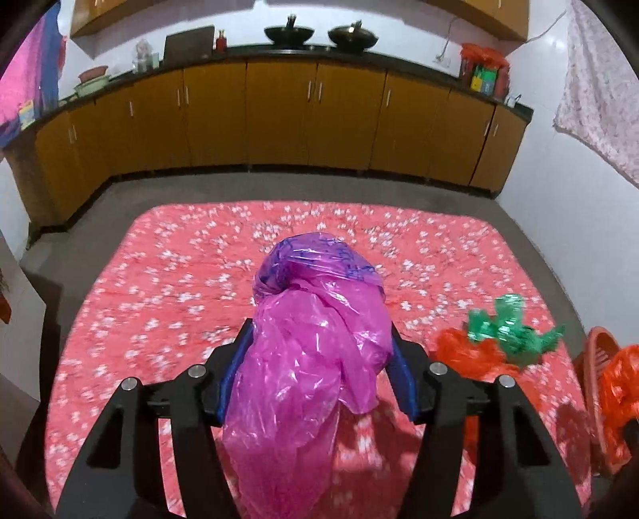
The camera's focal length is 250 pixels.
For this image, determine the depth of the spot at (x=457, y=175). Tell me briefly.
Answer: That's 147.1 centimeters.
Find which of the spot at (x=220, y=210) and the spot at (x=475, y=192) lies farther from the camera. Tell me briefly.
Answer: The spot at (x=475, y=192), I'd say.
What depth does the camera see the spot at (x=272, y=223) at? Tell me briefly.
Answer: 28.0 centimeters or so.
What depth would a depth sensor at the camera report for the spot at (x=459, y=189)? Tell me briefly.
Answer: Somewhere near 160.5 centimeters.
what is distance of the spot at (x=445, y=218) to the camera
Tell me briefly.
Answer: Roughly 32.4 centimeters.
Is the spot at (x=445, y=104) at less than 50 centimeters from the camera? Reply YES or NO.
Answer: NO
